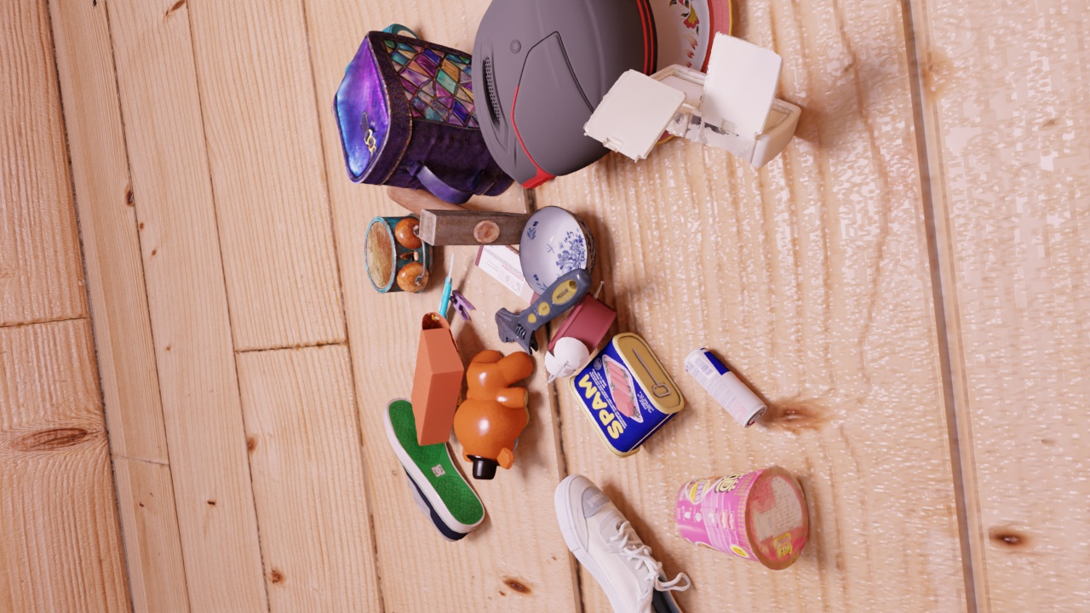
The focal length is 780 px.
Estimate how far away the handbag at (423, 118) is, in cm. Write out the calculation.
Endpoints: (348, 176), (509, 176)
Physical span ≈ 20.4 cm
Span in pixels = 509 - 348 = 161 px
Depth = focal length × physical span / span in pixels = 780 × 20.4 / 161 = 98.8 cm
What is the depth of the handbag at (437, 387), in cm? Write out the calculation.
Endpoints: (442, 316), (423, 445)
Physical span ≈ 18.8 cm
Span in pixels = √((442 - 423)² + (445 - 316)²) = 130 px
Depth = focal length × physical span / span in pixels = 780 × 18.8 / 130 = 112.8 cm
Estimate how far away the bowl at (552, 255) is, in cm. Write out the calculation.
Endpoints: (541, 207), (541, 293)
Physical span ≈ 10.4 cm
Span in pixels = 293 - 207 = 86 px
Depth = focal length × physical span / span in pixels = 780 × 10.4 / 86 = 94.3 cm
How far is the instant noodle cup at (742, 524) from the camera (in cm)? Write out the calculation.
Endpoints: (675, 517), (809, 517)
Physical span ≈ 13.7 cm
Span in pixels = 809 - 675 = 134 px
Depth = focal length × physical span / span in pixels = 780 × 13.7 / 134 = 79.7 cm
